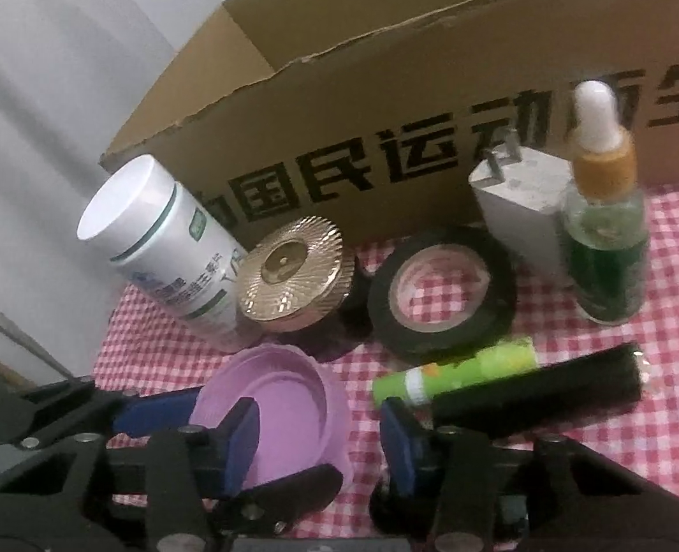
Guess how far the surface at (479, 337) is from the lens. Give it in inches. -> The surface at (479, 337) sits about 7.1 inches away.
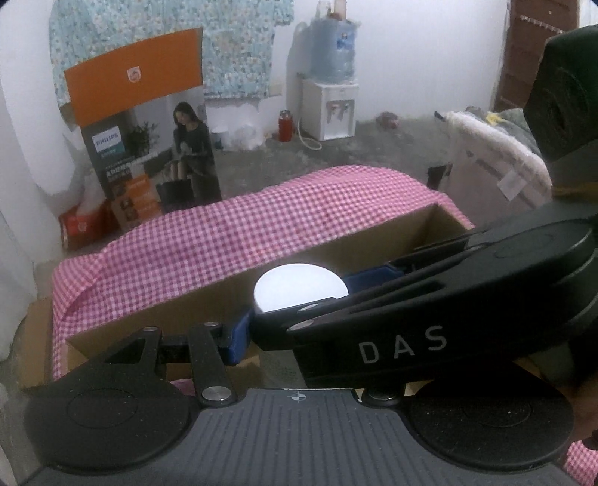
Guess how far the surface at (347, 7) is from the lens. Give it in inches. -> The surface at (347, 7) sits about 46.2 inches away.
